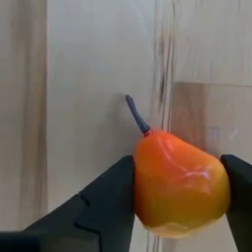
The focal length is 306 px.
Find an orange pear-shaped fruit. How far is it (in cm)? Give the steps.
Location: (178, 192)
Edge pixels: (135, 167), (219, 160)
Size in pixels = sqrt((219 - 135)**2 + (167 - 160)**2) = 84 px
Actual size ~ 2.5 cm
Distance = focal length * actual size / size in pixels = 306 * 2.5 / 84 = 9.1 cm
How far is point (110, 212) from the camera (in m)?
0.067
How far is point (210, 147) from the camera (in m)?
0.109
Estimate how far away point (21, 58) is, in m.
0.103
